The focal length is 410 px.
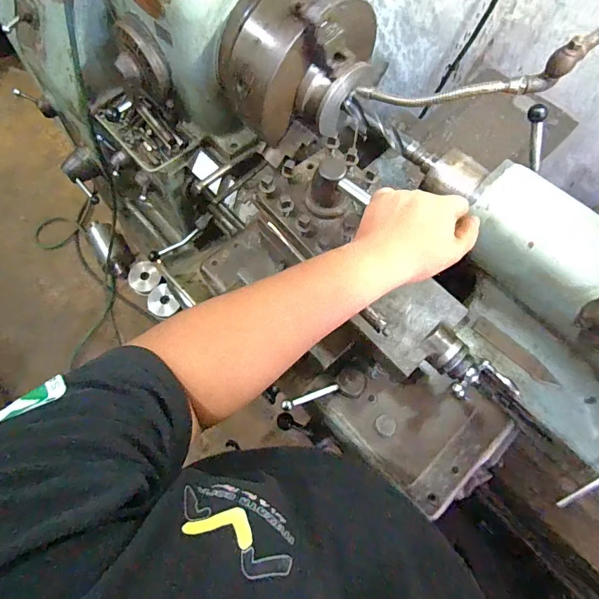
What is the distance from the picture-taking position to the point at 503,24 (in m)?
0.970

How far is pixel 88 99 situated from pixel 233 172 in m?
0.372

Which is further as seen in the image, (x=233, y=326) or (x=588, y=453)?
(x=588, y=453)

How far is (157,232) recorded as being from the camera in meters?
1.129

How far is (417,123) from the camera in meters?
0.815

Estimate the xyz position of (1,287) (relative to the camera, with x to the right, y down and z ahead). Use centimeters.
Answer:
(-112.9, -5.0, 144.2)

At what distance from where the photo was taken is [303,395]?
2.123 ft

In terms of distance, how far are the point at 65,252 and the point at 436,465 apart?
1472 millimetres

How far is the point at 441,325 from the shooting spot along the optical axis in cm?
59.0

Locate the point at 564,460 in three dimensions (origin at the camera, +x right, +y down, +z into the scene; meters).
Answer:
(0.380, 0.227, 0.655)

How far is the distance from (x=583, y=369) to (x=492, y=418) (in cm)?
14.2

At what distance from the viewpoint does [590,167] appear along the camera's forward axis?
1077 millimetres

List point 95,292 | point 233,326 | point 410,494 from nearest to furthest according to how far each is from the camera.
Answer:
point 233,326, point 410,494, point 95,292

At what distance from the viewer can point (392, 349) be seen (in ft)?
1.907

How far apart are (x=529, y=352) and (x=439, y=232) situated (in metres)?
0.360

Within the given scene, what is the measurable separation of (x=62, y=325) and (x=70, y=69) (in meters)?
0.931

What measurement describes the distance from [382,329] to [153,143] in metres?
0.632

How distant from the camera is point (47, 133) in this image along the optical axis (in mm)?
1566

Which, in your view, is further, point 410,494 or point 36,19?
point 36,19

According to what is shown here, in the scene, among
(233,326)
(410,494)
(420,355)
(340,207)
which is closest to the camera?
(233,326)

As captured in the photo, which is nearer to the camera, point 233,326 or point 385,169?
point 233,326

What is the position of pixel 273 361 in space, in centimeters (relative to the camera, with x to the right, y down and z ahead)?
(-2.6, 5.4, 38.1)

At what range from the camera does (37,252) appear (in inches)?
58.84
